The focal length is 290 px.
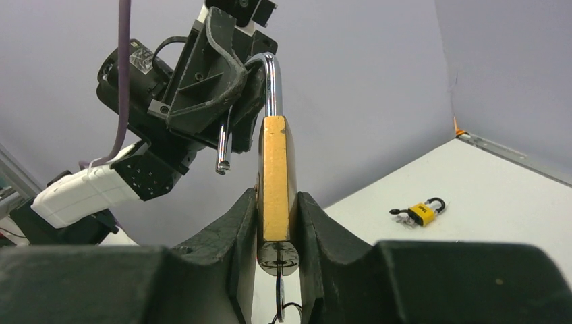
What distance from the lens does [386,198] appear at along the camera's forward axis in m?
0.758

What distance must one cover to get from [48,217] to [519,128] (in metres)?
0.935

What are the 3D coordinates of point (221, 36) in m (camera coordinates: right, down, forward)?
(-0.045, -0.090, 0.209)

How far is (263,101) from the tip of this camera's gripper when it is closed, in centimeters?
5.2

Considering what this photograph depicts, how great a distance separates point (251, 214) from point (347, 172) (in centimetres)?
76.2

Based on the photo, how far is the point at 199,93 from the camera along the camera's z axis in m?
0.196

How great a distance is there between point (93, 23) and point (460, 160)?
0.894 meters

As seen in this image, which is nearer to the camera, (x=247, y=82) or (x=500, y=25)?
(x=247, y=82)

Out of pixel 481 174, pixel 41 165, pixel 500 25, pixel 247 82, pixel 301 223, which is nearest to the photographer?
pixel 301 223

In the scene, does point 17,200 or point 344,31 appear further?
point 17,200

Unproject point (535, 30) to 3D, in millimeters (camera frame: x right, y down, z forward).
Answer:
(468, -243, 539)

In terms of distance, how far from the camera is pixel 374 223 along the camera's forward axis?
706 mm

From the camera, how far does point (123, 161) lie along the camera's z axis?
32.5 cm

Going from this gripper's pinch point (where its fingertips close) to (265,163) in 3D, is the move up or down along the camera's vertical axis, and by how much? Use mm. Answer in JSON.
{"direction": "up", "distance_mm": 17}

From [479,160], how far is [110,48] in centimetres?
88.6

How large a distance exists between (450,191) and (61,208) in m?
0.761

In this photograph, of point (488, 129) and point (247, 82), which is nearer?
point (247, 82)

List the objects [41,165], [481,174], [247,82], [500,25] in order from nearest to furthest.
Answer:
1. [247,82]
2. [500,25]
3. [41,165]
4. [481,174]

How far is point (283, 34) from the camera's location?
2.153 feet

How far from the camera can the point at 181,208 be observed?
76.5cm

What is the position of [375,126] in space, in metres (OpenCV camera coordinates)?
(0.254, -0.097, 0.813)

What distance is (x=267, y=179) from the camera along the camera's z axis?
0.373ft

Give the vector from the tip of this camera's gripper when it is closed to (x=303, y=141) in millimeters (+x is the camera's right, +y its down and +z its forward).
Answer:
(54, -71, 625)

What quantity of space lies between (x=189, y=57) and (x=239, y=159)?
0.543 metres

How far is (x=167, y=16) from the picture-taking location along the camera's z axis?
572 mm

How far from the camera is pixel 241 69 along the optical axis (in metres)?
0.155

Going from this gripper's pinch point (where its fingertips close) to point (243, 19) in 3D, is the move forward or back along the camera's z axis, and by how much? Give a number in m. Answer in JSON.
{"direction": "forward", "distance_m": 0.112}
